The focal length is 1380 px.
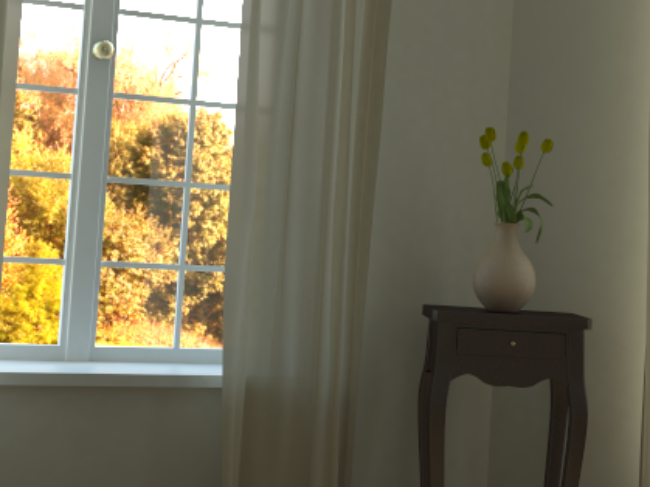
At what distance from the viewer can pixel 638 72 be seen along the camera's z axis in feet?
15.7

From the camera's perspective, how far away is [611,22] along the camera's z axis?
481 cm

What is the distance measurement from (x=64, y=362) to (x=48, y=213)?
1.64 feet

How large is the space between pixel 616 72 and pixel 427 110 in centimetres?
68

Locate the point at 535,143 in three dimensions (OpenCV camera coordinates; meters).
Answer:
(0.76, -0.36, 4.91)

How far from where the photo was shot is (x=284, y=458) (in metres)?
4.50

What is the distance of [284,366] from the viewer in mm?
4489

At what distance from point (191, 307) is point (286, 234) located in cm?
58

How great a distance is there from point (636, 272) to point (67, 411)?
197 centimetres

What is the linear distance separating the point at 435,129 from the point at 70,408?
157 cm

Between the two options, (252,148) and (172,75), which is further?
(172,75)

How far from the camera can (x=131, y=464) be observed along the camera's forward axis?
4.48m

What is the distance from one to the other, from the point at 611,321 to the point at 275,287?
1.21m

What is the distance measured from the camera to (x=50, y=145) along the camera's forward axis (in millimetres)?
4655

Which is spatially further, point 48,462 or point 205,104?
point 205,104

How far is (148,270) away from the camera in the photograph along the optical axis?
4.80 meters

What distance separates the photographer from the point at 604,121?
482 cm

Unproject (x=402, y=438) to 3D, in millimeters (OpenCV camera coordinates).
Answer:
(271, 673, 4837)

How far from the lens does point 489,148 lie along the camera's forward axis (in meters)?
4.93

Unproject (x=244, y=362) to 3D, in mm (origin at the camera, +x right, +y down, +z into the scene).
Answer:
(-258, 378, 4457)

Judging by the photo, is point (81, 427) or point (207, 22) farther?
point (207, 22)
